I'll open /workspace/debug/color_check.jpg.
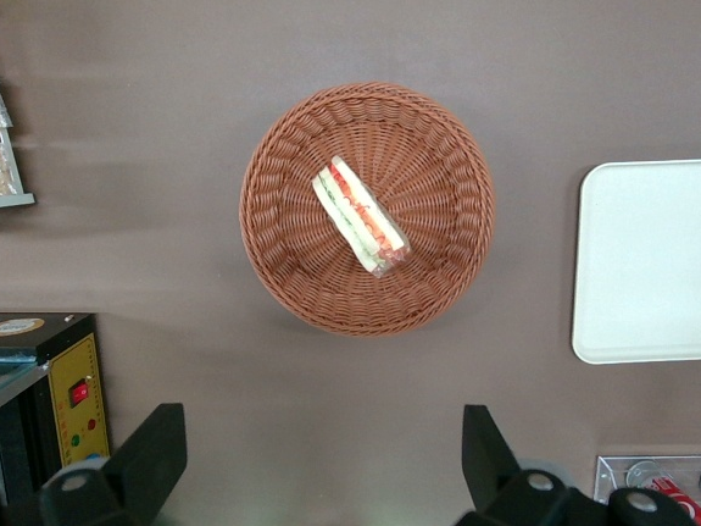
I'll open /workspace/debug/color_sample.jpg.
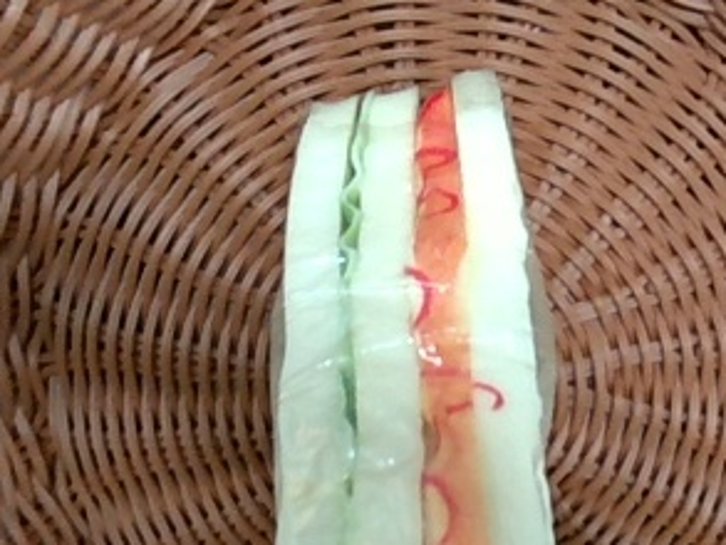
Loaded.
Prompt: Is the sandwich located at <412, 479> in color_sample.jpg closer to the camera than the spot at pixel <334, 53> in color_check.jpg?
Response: Yes

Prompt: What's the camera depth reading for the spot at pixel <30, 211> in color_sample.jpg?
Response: 25.4 centimeters

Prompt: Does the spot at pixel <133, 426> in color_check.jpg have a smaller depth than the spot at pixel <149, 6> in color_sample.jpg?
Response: No

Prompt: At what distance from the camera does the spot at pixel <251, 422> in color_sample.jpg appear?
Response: 26.0 centimeters

